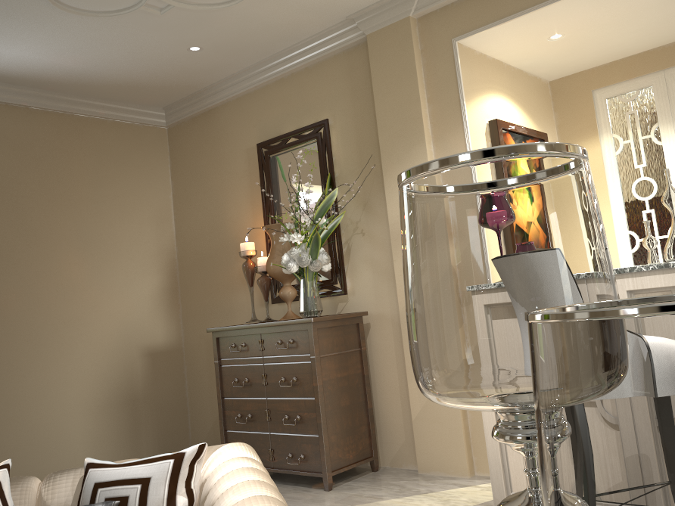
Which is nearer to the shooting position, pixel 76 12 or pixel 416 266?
pixel 416 266

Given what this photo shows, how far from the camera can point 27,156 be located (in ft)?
13.3

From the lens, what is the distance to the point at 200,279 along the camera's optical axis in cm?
457

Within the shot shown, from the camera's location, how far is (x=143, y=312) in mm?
4497

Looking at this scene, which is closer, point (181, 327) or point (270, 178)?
point (270, 178)

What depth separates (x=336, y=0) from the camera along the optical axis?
335cm

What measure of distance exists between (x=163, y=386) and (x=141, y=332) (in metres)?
0.39

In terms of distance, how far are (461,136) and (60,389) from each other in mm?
2742

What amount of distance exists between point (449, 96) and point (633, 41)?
1112 millimetres

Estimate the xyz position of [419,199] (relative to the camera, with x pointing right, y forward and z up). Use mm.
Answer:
(96, 779, 63)

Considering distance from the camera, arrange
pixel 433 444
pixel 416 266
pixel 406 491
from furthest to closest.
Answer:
pixel 433 444 > pixel 406 491 > pixel 416 266

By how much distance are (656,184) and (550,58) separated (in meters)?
0.91

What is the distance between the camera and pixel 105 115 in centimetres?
444

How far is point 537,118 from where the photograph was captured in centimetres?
382

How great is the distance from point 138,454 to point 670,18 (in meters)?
3.95

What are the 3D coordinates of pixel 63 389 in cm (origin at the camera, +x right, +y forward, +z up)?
(-162, 404, -81)

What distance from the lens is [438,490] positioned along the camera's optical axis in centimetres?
300

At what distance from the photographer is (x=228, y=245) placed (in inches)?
172

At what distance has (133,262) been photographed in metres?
4.49

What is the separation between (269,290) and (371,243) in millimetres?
674

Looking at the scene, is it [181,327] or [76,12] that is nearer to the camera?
[76,12]

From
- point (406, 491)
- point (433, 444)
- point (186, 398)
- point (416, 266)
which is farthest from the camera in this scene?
point (186, 398)

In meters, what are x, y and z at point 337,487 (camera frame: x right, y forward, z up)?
(0.00, 3.25, -1.11)
